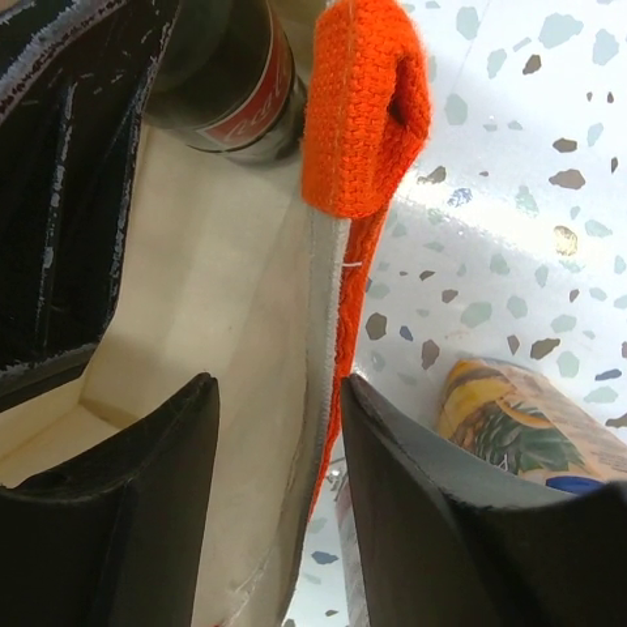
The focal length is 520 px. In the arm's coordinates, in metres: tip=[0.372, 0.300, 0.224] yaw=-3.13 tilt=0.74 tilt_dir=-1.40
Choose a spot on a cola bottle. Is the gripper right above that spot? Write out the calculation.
Cola bottle: pixel (229, 92)
Where the gripper would land: (323, 304)
Error right in the picture ≈ -0.018 m
Error up in the picture ≈ 0.087 m
Picture right, in the arm's axes = (cos(yaw), sin(yaw)) = (cos(-3.13), sin(-3.13)) = (-1.000, -0.012)
Picture up, in the arm's axes = (-sin(yaw), cos(yaw)) = (0.012, -1.000)
Move = error right × picture right + error up × picture up = -0.018 × (-1.000, -0.012) + 0.087 × (0.012, -1.000) = (0.019, -0.087) m
New position = tip + move = (0.372, 0.300) + (0.019, -0.087) = (0.391, 0.213) m
Distance to move = √(0.019² + (-0.087)²) = 0.089 m
Lined up (within 0.02 m)? 0.089 ≥ 0.02, so no
